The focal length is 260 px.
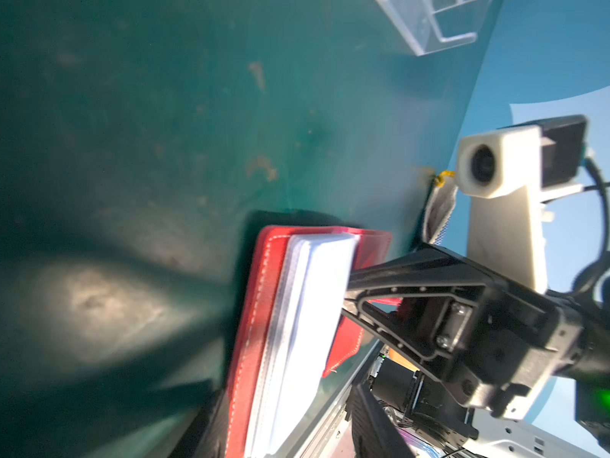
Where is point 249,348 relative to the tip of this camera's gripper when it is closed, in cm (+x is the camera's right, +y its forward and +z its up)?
(-1.6, 0.1, 1.3)

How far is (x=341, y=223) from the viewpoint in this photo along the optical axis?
0.15 meters

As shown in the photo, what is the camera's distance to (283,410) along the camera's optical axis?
4.27 inches

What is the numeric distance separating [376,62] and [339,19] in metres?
0.04

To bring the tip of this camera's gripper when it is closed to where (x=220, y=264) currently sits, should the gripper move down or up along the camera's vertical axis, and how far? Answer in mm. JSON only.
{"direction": "up", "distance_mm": 45}

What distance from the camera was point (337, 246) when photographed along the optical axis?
117 mm

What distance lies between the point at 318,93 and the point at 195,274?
72 millimetres

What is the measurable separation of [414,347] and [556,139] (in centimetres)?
13.2

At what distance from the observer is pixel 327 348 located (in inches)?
5.62

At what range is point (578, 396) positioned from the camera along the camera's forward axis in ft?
0.58

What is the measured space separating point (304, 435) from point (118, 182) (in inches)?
10.10

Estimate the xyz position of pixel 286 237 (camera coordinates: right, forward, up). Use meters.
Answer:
(-0.007, 0.095, -0.004)

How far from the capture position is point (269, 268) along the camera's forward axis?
0.09 meters

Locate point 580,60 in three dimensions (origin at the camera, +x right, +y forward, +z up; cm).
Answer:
(49.6, 51.3, 28.6)

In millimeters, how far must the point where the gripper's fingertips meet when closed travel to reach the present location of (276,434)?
37

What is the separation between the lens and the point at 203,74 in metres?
0.06

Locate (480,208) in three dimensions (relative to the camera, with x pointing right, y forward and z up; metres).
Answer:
(0.110, 0.169, 0.012)

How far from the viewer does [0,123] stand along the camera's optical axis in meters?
0.03

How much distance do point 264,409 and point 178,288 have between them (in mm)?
67

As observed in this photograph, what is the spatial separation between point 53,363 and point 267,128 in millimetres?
73

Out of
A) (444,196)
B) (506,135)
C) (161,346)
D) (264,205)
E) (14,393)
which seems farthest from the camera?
(444,196)

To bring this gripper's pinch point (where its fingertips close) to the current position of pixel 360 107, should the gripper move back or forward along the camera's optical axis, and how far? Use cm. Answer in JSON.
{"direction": "forward", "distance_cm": 3.5}

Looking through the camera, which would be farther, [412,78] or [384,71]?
[412,78]

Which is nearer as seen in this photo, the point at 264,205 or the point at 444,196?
the point at 264,205

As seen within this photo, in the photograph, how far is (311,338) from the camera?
0.383 feet

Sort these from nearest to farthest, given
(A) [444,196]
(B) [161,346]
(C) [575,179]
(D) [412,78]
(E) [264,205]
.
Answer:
(B) [161,346] < (E) [264,205] < (C) [575,179] < (D) [412,78] < (A) [444,196]

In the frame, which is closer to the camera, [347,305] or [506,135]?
[506,135]
